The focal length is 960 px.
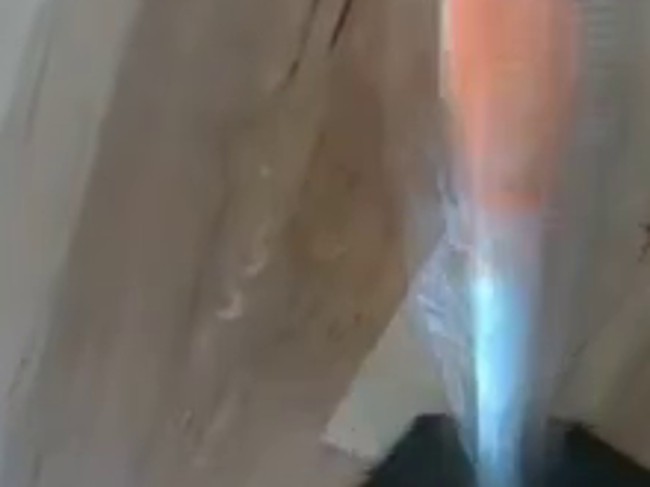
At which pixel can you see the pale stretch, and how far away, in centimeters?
(494, 370), 8.9 centimeters

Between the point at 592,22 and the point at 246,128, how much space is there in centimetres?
3.1

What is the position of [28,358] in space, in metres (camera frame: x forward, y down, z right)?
(0.099, 0.012, -0.030)

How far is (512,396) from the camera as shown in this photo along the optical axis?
0.292 ft

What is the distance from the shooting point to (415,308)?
0.09 m

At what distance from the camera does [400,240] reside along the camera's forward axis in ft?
0.28

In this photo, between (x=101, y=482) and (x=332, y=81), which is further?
(x=101, y=482)

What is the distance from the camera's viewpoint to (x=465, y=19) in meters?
0.08

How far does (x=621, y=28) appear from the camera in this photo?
0.08 m

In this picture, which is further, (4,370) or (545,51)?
(4,370)

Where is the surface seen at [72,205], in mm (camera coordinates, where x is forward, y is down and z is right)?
(92, -3, -23)

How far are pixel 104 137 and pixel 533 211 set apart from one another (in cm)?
3.9

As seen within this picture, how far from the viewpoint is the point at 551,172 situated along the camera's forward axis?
0.08 meters

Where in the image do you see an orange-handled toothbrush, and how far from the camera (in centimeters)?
(506,33), 7.8 centimeters

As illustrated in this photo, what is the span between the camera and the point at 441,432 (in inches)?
3.61

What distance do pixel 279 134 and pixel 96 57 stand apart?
0.056 ft

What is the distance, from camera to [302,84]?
8.4 centimetres
